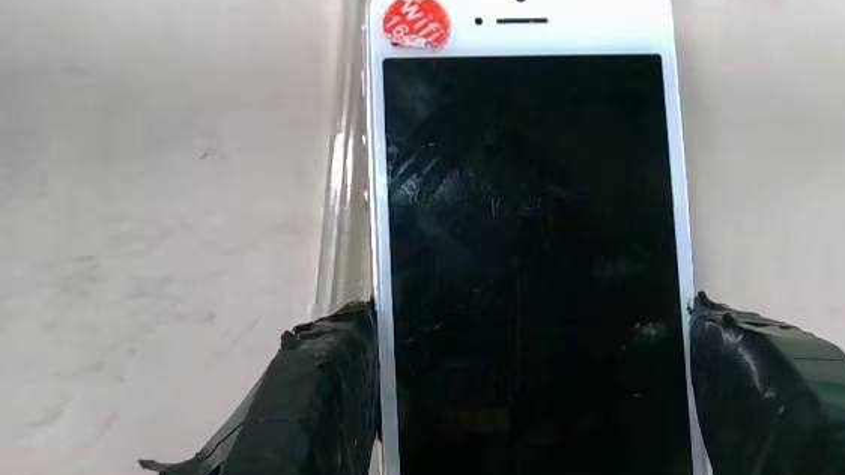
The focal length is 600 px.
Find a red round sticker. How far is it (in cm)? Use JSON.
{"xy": [409, 20], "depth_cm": 10.1}
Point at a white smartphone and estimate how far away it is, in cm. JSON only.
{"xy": [531, 311], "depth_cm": 9.8}
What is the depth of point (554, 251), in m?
0.10
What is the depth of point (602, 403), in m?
0.10
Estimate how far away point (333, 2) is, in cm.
11.1
